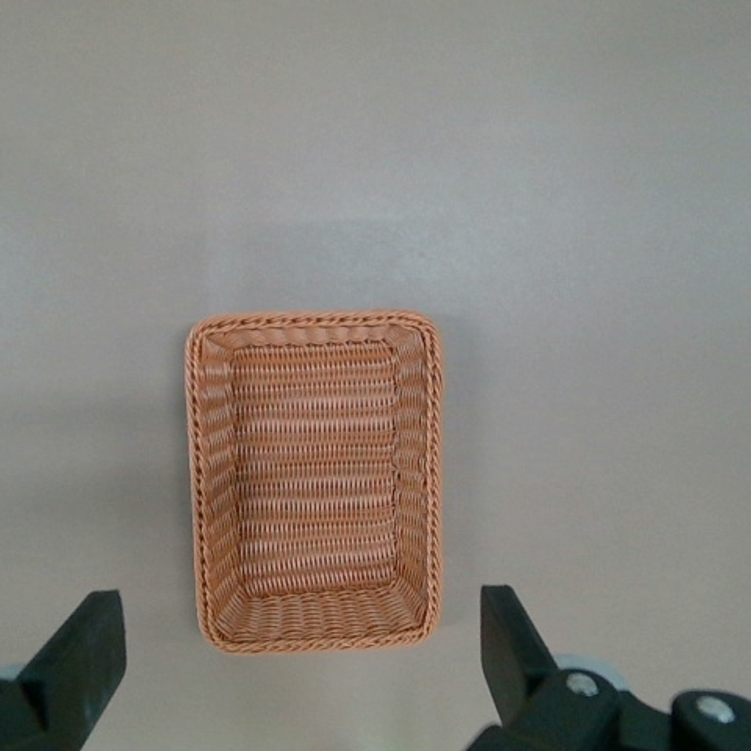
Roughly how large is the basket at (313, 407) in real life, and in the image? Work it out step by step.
Real size ≈ 34.4 cm
Edge pixels: (312, 313), (321, 650)
Size in the image = sqrt((321 - 312)^2 + (650 - 313)^2) = 337 px
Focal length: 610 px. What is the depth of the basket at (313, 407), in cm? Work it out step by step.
Depth = focal length * real size / size in the image = 610 * 34.4 / 337 = 62.3 cm
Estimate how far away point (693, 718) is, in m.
0.094
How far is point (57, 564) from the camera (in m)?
0.643
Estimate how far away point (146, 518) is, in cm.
64.3
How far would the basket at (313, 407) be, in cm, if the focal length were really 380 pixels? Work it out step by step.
Depth = focal length * real size / size in the image = 380 * 34.4 / 337 = 38.8 cm
